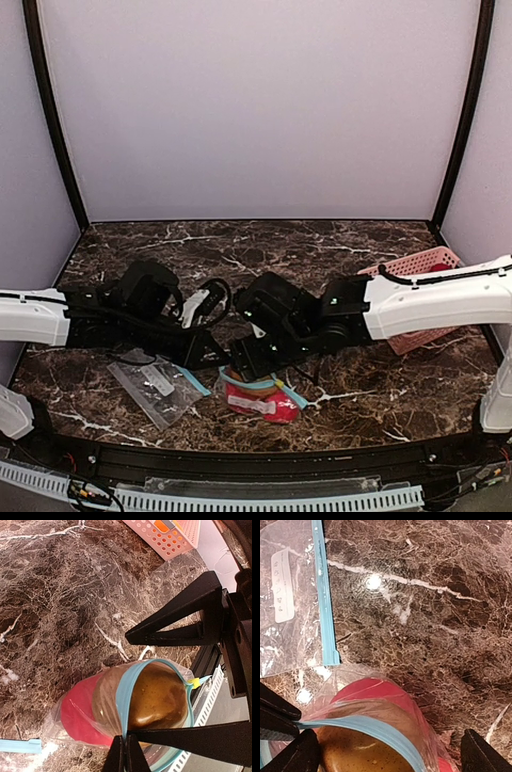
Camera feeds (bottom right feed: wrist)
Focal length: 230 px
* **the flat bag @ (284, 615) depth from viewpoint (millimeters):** 233
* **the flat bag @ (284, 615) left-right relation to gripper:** left
